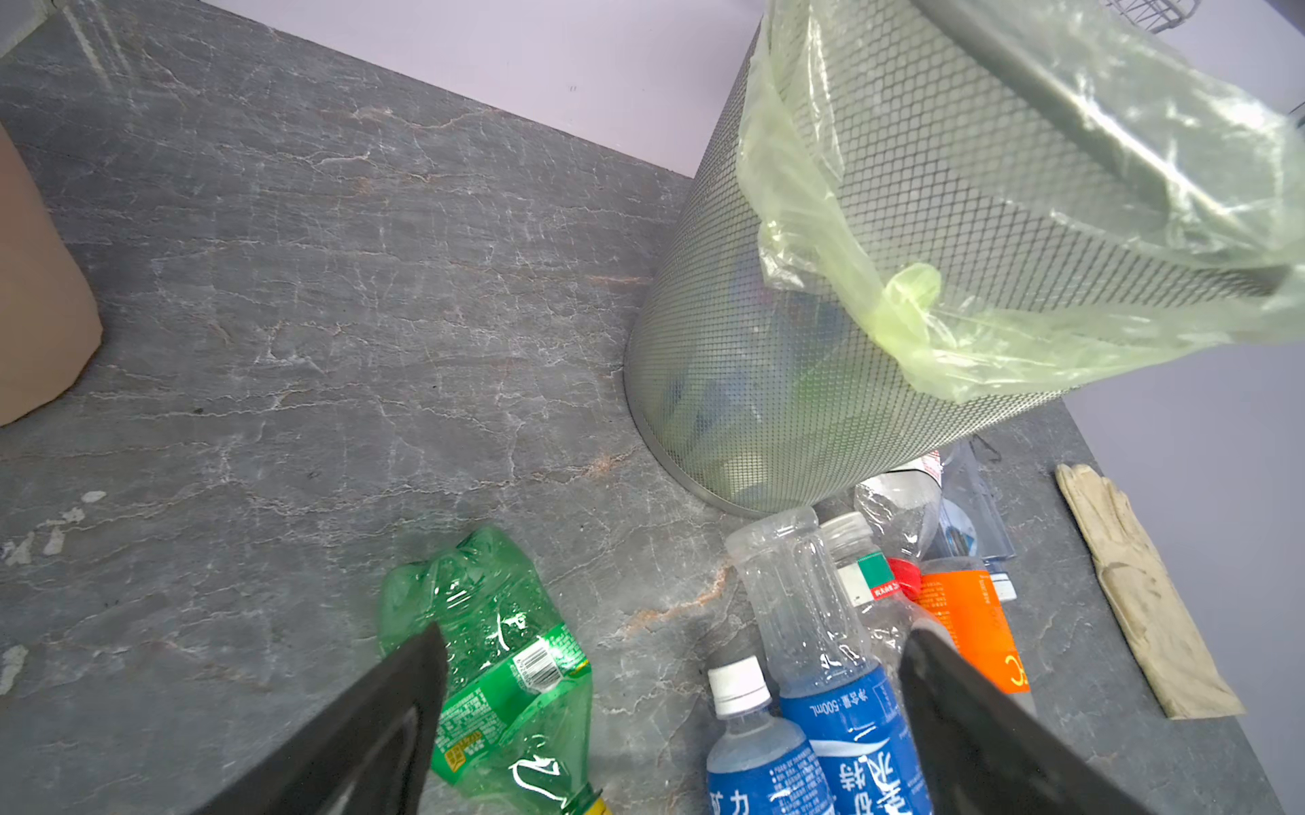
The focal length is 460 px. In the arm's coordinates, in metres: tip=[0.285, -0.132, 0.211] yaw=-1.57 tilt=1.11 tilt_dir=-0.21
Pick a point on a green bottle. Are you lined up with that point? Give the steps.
Green bottle: pixel (514, 717)
Going straight down, the gripper lands at: (520, 708)
Offset right in the image ≈ -0.002 m
Offset up in the image ≈ -0.004 m
Image right, in the arm's axes = (cos(yaw), sin(yaw)) = (cos(-1.57), sin(-1.57)) = (0.001, -1.000)
Image up, in the arm's axes = (-sin(yaw), cos(yaw)) = (1.000, 0.001)
Move = offset right × image right + offset up × image up = -0.002 × (0.001, -1.000) + (-0.004) × (1.000, 0.001) = (-0.004, 0.002) m
Target = tip + move = (0.285, -0.132) + (-0.004, 0.002) = (0.281, -0.130) m
Distance to move = √((-0.004)² + 0.002²) = 0.004 m
Lined up (within 0.02 m)? 0.004 < 0.02, so yes
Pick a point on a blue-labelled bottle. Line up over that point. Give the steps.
Blue-labelled bottle: pixel (836, 689)
Going straight down, the gripper lands at: (520, 708)
Offset right in the image ≈ 0.171 m
Offset up in the image ≈ 0.009 m
Image right, in the arm's axes = (cos(yaw), sin(yaw)) = (cos(-1.57), sin(-1.57)) = (0.001, -1.000)
Image up, in the arm's axes = (-sin(yaw), cos(yaw)) = (1.000, 0.001)
Move = offset right × image right + offset up × image up = 0.171 × (0.001, -1.000) + 0.009 × (1.000, 0.001) = (0.009, -0.171) m
Target = tip + move = (0.285, -0.132) + (0.009, -0.171) = (0.294, -0.303) m
Distance to move = √(0.009² + (-0.171)²) = 0.171 m
Lined up before the move (within 0.02 m)? 0.171 ≥ 0.02, so no
